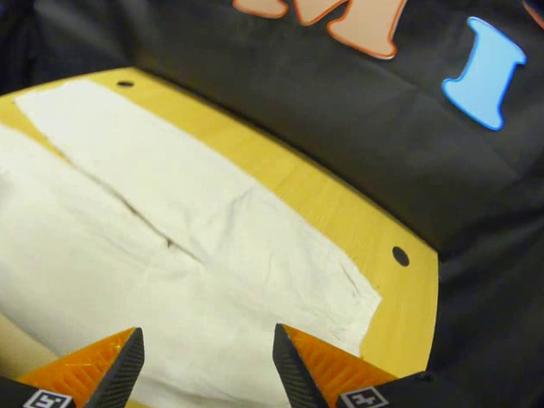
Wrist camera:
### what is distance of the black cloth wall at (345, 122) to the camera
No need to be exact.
Estimated at 603 mm.

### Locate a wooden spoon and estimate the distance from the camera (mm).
The camera can't see the wooden spoon from here.

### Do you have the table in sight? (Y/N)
Y

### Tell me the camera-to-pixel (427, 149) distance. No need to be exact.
Depth: 560 mm.

